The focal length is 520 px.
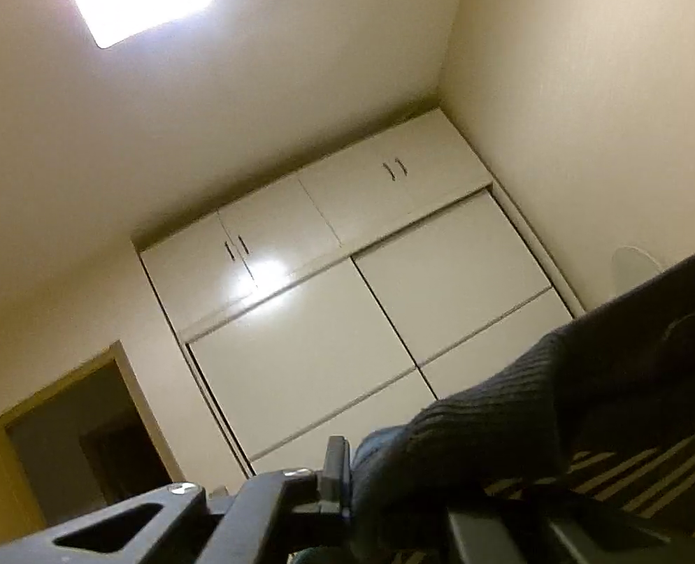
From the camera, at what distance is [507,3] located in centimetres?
203.5

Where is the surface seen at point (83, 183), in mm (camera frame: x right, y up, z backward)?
(-1207, 470, -2142)

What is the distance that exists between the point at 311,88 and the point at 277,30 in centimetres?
41.8

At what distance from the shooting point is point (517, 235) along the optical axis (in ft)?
8.26

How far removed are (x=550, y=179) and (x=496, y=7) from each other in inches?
33.73

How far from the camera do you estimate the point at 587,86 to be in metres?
1.81

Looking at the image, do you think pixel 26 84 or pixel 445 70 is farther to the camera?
pixel 445 70

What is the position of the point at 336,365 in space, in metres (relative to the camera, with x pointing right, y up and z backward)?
(-0.049, -0.373, -2.305)

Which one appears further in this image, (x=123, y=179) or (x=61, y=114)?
(x=123, y=179)

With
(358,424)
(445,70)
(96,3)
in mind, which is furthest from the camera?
(445,70)

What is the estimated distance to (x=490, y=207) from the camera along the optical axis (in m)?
2.58

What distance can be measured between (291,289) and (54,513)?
193.8 cm

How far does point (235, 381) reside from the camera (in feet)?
7.51

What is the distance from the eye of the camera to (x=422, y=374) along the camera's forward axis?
7.517ft

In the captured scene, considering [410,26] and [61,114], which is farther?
[410,26]

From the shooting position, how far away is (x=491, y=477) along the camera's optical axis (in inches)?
3.37

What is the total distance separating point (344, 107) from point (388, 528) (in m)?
2.70

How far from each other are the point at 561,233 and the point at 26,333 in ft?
9.22

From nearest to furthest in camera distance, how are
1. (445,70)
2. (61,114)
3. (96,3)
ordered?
1. (96,3)
2. (61,114)
3. (445,70)

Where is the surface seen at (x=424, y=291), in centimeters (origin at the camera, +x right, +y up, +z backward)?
(36.1, -4.0, -242.7)

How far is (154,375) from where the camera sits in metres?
2.35

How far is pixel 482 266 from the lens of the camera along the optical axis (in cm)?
246.2

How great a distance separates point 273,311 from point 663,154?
178.4cm
